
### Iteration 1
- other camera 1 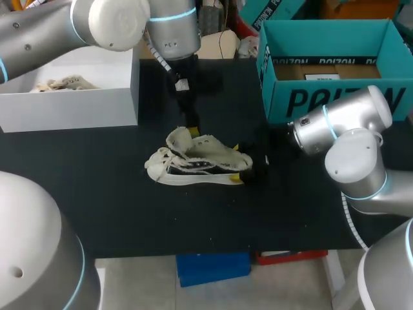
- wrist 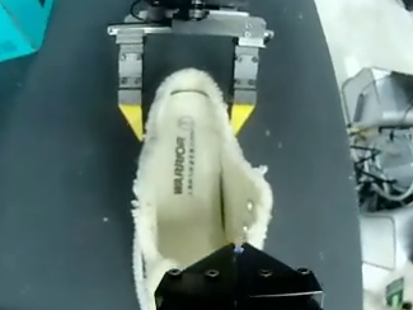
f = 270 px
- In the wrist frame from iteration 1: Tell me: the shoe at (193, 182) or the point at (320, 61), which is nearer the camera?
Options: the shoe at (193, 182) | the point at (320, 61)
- the shoe at (193, 182)
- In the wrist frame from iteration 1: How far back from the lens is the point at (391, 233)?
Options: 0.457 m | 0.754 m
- 0.754 m

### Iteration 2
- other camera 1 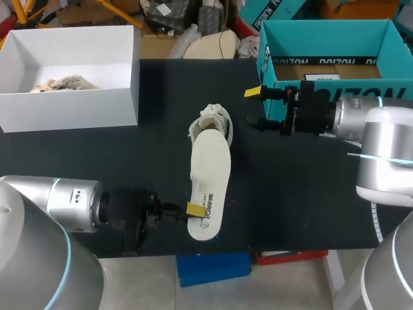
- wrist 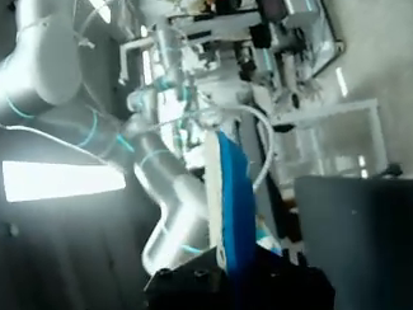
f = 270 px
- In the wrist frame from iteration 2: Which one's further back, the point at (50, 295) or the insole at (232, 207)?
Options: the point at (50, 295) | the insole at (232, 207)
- the point at (50, 295)
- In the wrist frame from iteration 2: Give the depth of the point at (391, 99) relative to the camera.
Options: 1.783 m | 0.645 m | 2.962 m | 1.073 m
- 1.073 m
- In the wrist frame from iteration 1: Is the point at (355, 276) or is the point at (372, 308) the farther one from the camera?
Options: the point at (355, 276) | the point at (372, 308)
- the point at (372, 308)
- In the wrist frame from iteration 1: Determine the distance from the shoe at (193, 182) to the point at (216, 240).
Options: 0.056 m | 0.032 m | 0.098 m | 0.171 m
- 0.056 m
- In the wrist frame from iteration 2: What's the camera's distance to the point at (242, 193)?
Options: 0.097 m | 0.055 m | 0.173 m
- 0.097 m
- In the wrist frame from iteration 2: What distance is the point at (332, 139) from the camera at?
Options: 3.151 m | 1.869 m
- 1.869 m
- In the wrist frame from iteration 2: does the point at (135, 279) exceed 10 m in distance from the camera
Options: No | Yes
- No
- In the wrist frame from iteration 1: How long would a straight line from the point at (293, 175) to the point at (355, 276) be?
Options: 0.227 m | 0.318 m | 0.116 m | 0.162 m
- 0.162 m
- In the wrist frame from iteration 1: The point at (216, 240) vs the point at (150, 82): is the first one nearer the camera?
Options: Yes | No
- Yes
